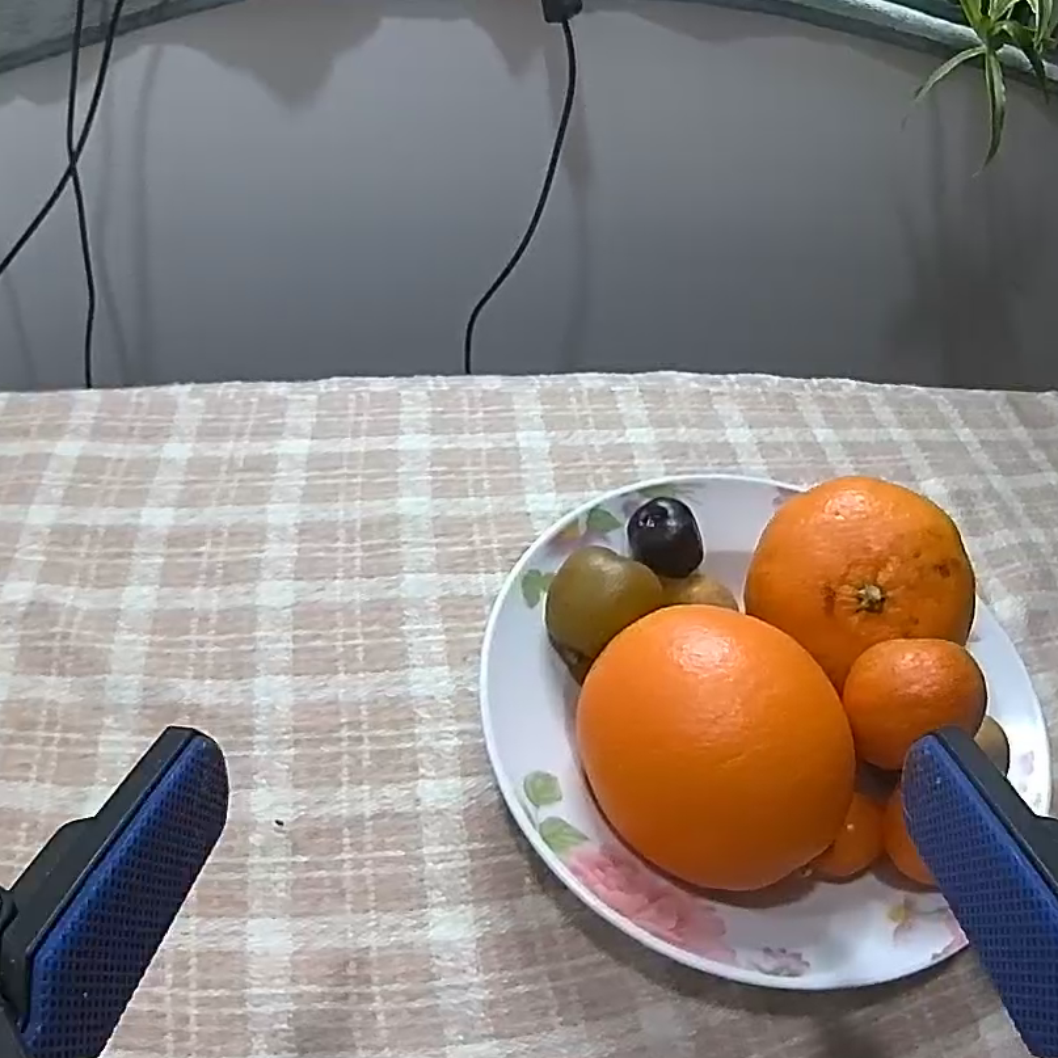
need width of the large orange at (x=715, y=749)
Tell me briefly.
About 2.4in, judging by the image.
How far apart are the flowered white plate at (x=810, y=932) and the large orange at (x=715, y=749) in real space, point to point? Tell me briefly.
Close to 2.4in.
